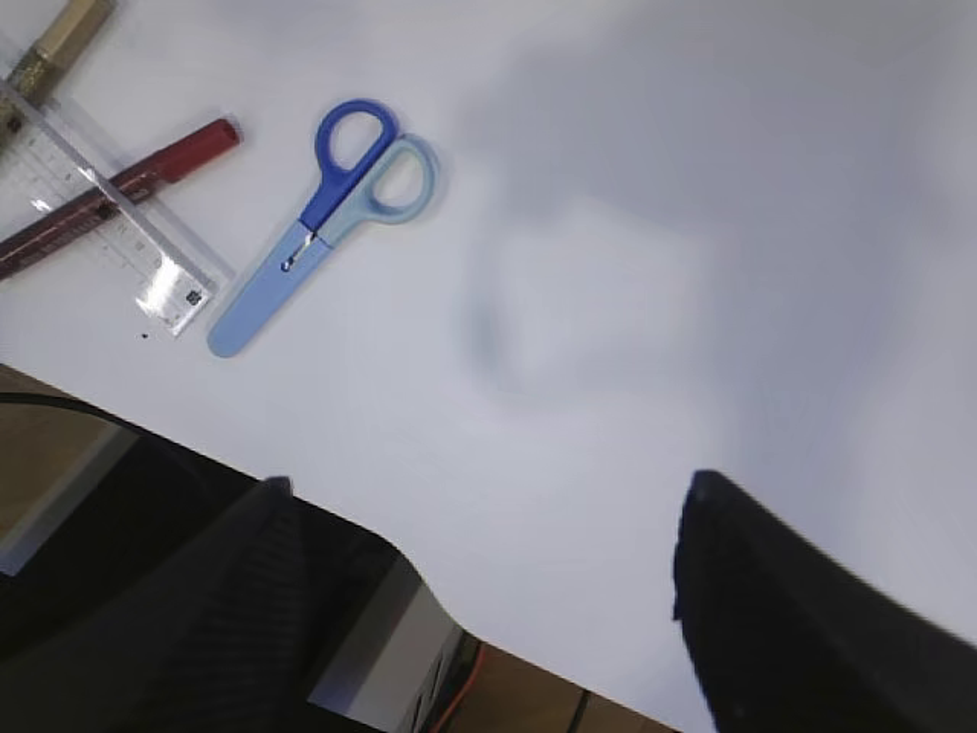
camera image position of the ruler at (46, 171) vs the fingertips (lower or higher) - higher
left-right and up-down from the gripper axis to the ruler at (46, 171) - 17.9 centimeters left, 0.6 centimeters up
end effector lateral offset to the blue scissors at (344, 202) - 5.2 centimeters left
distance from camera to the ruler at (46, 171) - 31.6 centimeters
